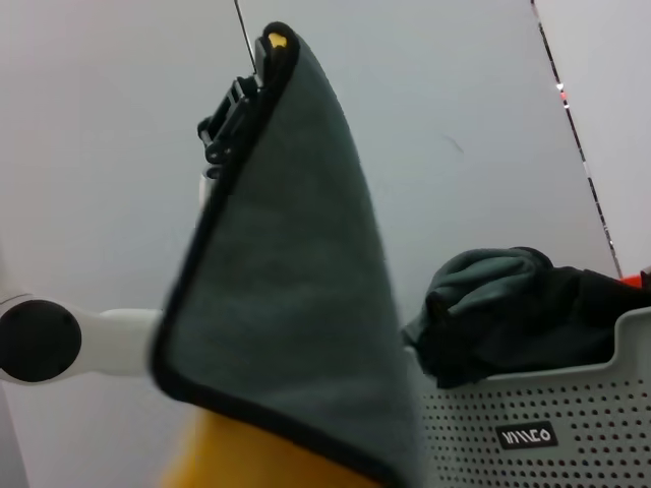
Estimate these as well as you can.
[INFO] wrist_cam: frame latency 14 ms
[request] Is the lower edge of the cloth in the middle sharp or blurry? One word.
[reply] Blurry
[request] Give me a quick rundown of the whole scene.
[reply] A grey cloth with black edging and a yellow-orange side is held up in the middle by a black gripper. Part of a white robot arm shows on the left, and a grey perforated basket with dark fabric in it sits at the lower right. The background is a plain pale surface.
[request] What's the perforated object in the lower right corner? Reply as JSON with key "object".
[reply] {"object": "grey plastic basket"}
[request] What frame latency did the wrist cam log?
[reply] 14 ms
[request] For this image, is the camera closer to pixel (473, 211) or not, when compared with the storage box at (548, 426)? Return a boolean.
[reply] False
